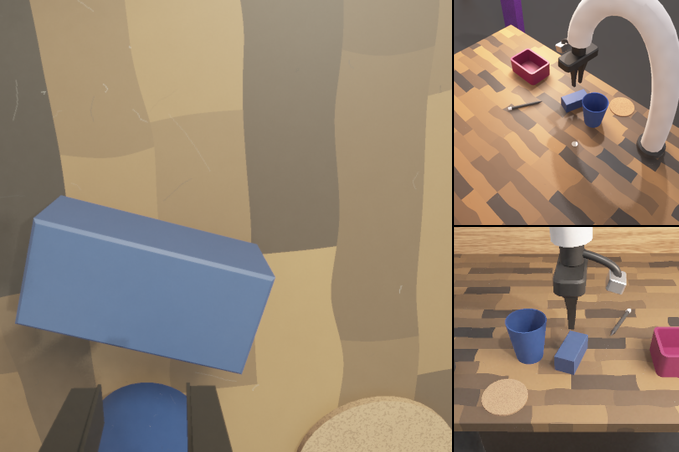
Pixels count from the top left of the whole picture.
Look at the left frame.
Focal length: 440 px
For the fingers to line up with the block, the hand should shift 0.5 cm left.
In the wrist view, the vertical jog that puts the tool tip in line with the block is 0.6 cm up.
Along the tool axis, the block sits beyond the tool tip by 5.8 cm.
